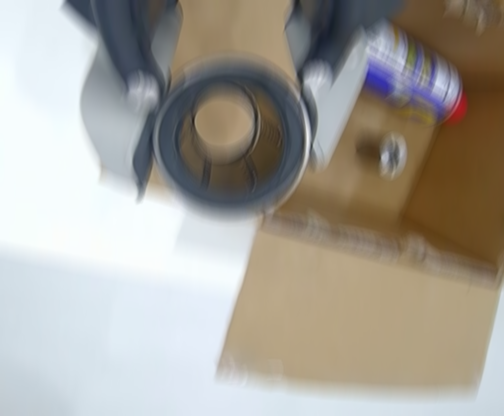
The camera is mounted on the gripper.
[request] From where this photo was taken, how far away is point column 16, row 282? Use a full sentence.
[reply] Relative to the camera, point column 16, row 282 sits at a depth of 94.7 centimeters.
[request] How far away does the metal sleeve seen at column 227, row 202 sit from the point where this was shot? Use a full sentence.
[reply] The z-distance from the camera to the metal sleeve seen at column 227, row 202 is 10.7 centimeters.
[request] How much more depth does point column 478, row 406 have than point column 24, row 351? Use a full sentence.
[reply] Relative to the camera, point column 478, row 406 is deeper than point column 24, row 351 by 115.6 centimeters.
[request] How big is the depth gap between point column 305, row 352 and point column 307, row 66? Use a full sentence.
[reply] Point column 305, row 352 sits deeper in the scene than point column 307, row 66, by 18.8 centimeters.
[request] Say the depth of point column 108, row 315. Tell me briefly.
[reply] Point column 108, row 315 is at a depth of 109.6 centimeters.
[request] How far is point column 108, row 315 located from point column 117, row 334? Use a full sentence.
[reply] Point column 108, row 315 and point column 117, row 334 are 8.9 centimeters apart.
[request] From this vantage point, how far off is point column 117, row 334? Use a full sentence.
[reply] From the lens, point column 117, row 334 is about 113.5 centimeters away.
